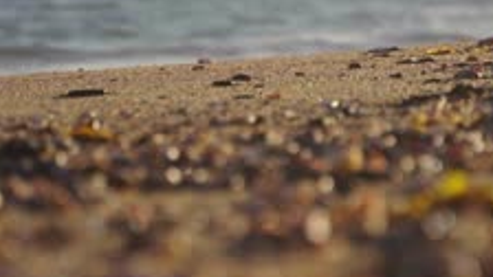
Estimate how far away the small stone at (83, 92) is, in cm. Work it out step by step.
Edges: (61, 94), (105, 92)
Physical size ≈ 33.8 cm
Size in the image = √((105 − 61)² + (94 − 92)²) = 44 px
Focal length ≈ 1080 px
Distance from the camera = focal length × physical size / size in the image = 1080 × 33.8 / 44 = 829.6 cm
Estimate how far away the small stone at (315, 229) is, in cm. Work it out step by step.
Edges: (317, 208), (317, 245)
Physical size ≈ 9.7 cm
Size in the image = 245 − 208 = 37 px
Distance from the camera = focal length × physical size / size in the image = 1080 × 9.7 / 37 = 283.1 cm
